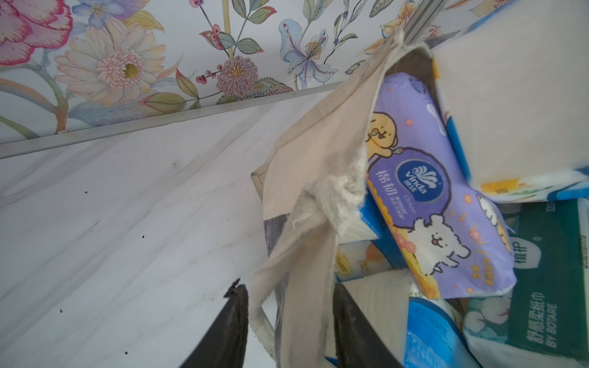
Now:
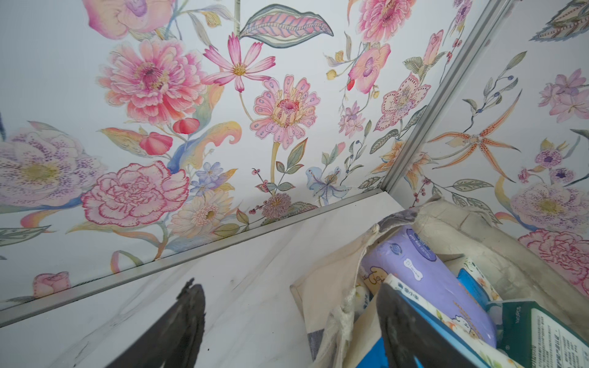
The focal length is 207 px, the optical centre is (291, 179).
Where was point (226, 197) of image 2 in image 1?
[151, 42]
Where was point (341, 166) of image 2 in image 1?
[329, 29]
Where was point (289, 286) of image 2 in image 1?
[250, 174]
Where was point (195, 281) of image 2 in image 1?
[122, 162]
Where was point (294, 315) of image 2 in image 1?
[254, 204]
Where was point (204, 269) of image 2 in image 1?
[134, 147]
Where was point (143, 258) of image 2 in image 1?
[35, 128]
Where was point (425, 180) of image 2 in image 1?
hidden
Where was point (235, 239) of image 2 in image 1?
[180, 117]
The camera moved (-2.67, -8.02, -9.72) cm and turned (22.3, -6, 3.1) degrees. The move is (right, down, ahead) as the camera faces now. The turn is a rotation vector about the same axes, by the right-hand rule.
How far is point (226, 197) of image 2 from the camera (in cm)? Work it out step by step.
Match in image 1: (151, 42)
Lens distortion: small, but non-square pixels can throw off triangulation
Depth ~ 45.1 cm
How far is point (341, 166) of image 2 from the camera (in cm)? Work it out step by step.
Match in image 1: (329, 29)
Lens distortion: small, but non-square pixels can throw off triangulation
Depth ~ 61.0 cm
